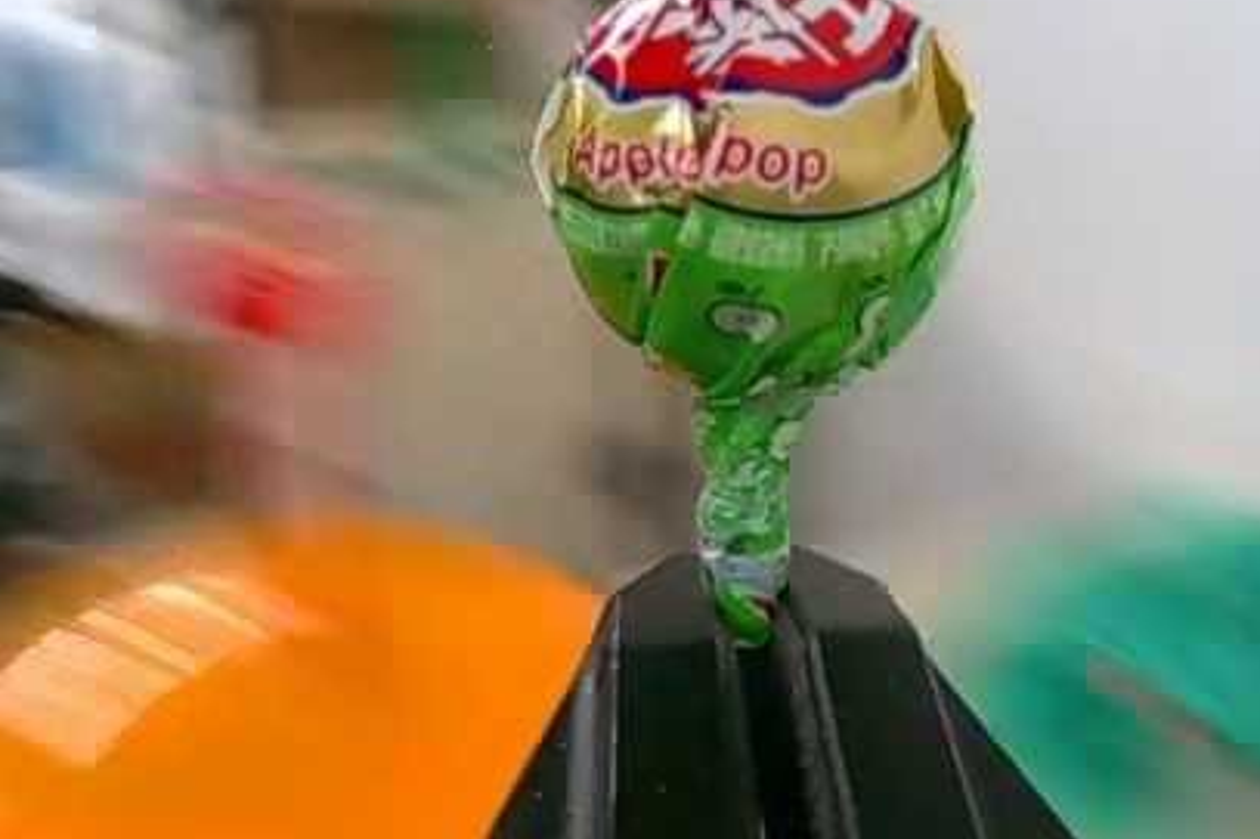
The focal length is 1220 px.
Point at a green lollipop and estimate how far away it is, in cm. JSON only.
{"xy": [753, 143], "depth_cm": 7.8}
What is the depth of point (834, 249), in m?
0.08
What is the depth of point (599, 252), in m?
0.08
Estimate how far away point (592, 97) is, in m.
0.08
